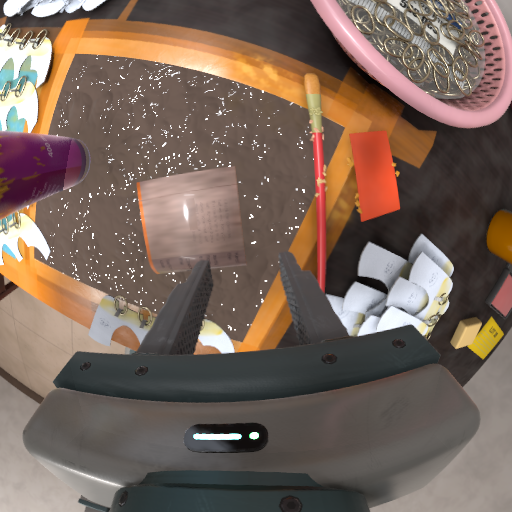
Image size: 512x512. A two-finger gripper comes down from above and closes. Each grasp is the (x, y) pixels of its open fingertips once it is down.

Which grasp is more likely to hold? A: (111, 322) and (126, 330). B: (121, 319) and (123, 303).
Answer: B

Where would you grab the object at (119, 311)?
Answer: [[104, 302], [137, 315]]

